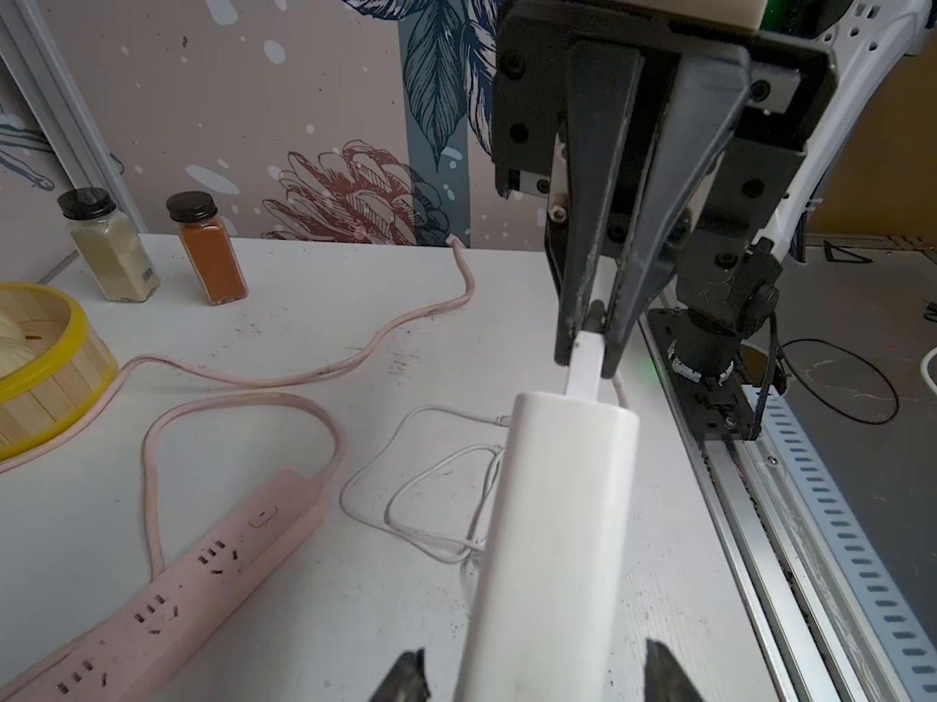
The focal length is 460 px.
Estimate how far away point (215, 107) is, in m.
0.606
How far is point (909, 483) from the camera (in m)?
0.443
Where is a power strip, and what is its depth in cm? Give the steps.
Location: (83, 700)
Edge pixels: (90, 633), (148, 696)
Span in the image = sqrt((148 - 90)^2 + (696 - 633)^2) = 86 px
Physical span: about 5.0 cm
Distance = focal length * physical span / span in the image = 460 * 5.0 / 86 = 26.7 cm
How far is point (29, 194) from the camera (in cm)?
58.4
